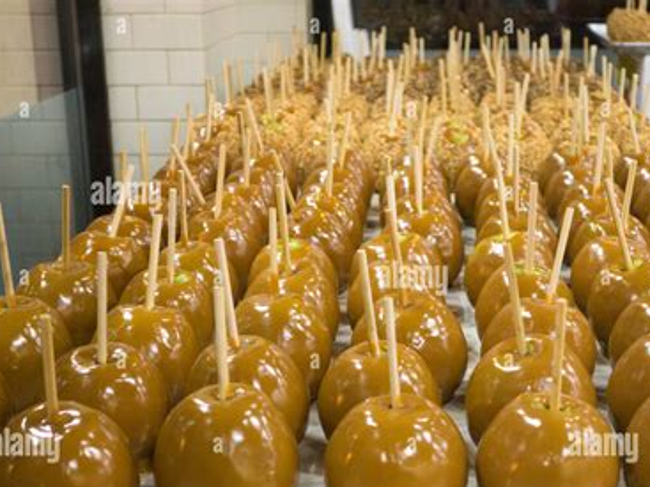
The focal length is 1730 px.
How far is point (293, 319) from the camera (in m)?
1.277
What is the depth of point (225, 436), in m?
1.077
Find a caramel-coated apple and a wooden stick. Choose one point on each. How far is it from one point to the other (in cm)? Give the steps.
Caramel-coated apple: at (225, 464), depth ~ 107.4 cm
Wooden stick: at (220, 340), depth ~ 107.6 cm
Difference in the image plane ~ 7.7 cm
Depth difference = 107.6 - 107.4 = 0.2 cm
Total distance = sqrt(difference in the image plane**2 + depth difference**2) = sqrt(7.7**2 + 0.2**2) = 7.7 cm
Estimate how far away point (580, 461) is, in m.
1.076
